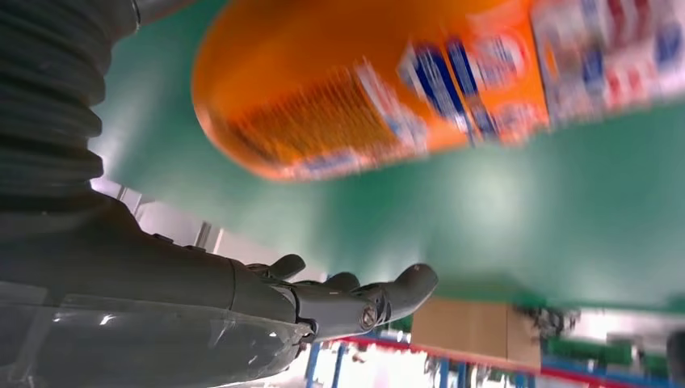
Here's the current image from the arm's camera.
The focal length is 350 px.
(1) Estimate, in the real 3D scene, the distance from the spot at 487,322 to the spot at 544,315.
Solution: My estimate is 4.5 in.
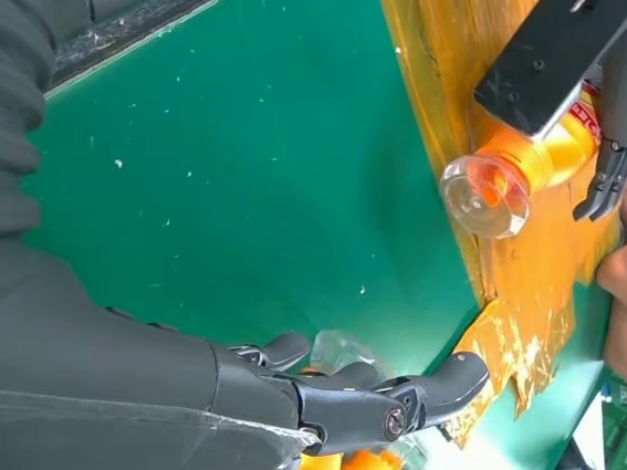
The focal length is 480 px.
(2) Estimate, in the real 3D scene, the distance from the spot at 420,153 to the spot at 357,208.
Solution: My estimate is 2.6 in.
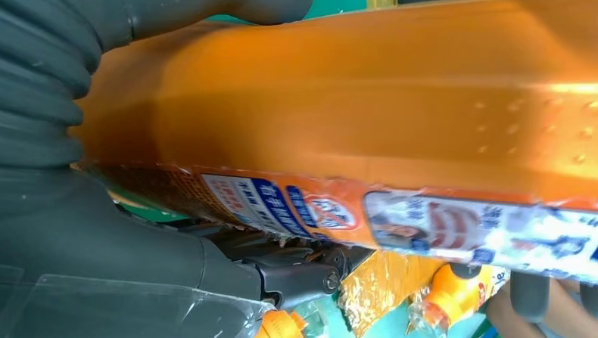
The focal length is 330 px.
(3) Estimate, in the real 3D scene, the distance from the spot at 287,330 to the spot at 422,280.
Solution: My estimate is 10.0 in.
